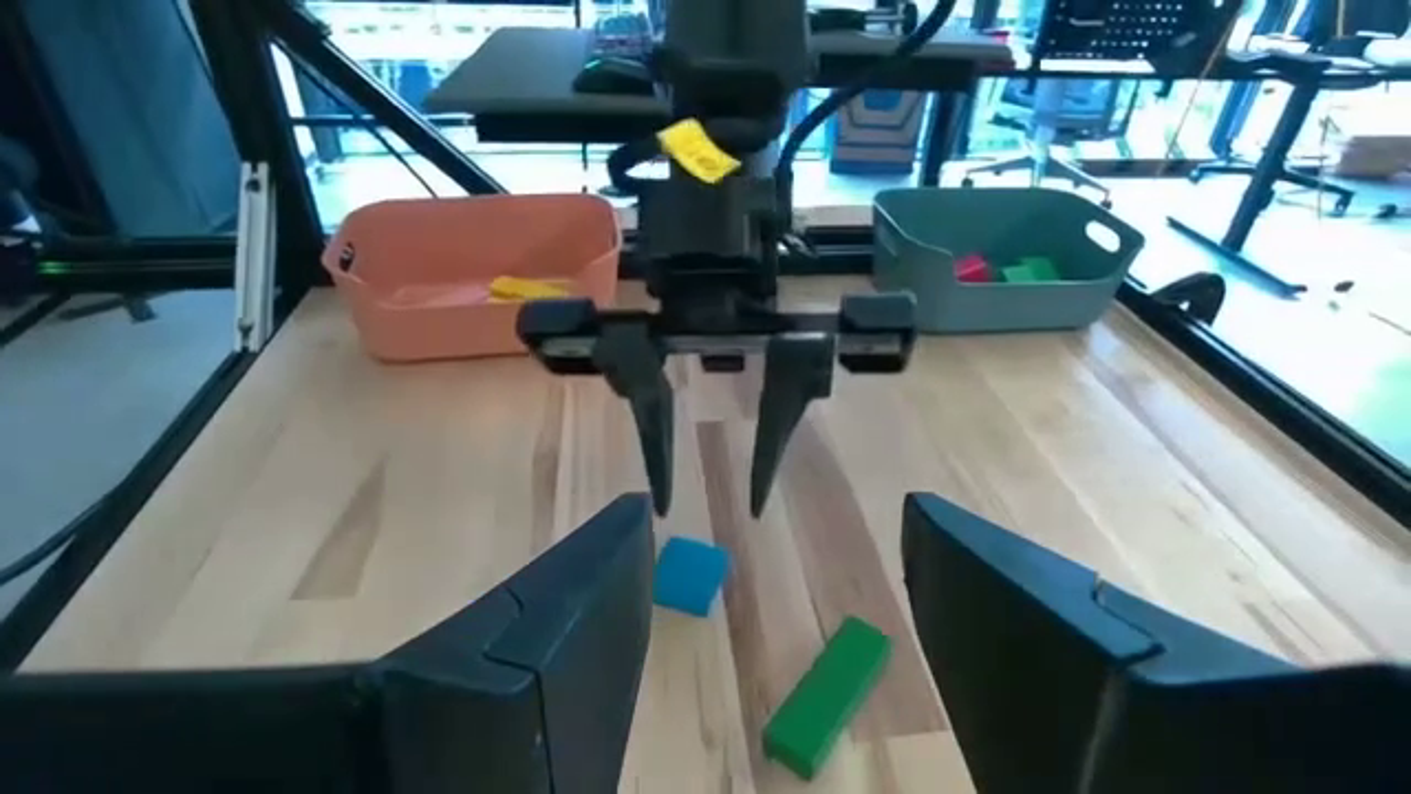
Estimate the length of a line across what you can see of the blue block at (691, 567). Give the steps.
Real span ≈ 3.5 cm
Edges: (679, 610), (699, 540)
Span in the image = sqrt((699 - 679)^2 + (610 - 540)^2) = 73 px
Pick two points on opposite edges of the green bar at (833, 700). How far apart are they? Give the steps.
Real span ≈ 2.5 cm
Edges: (802, 679), (853, 713)
Span in the image = sqrt((853 - 802)^2 + (713 - 679)^2) = 61 px
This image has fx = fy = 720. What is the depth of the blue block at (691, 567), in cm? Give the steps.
Distance = focal length * real span / span in the image = 720 * 3.5 / 73 = 34.5 cm
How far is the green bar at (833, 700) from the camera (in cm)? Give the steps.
Distance = focal length * real span / span in the image = 720 * 2.5 / 61 = 29.5 cm
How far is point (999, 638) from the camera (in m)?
0.076
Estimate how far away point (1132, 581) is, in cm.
37.9
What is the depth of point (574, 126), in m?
0.956
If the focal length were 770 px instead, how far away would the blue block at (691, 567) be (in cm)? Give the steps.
Distance = focal length * real span / span in the image = 770 * 3.5 / 73 = 36.9 cm
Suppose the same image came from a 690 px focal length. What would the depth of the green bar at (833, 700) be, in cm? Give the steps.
Distance = focal length * real span / span in the image = 690 * 2.5 / 61 = 28.3 cm
